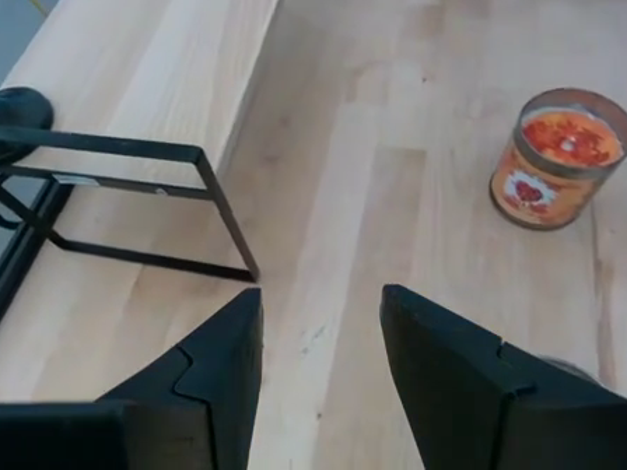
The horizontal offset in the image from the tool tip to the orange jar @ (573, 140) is 20.6 centimetres to the right.
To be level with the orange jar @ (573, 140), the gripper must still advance 23.4 centimetres.
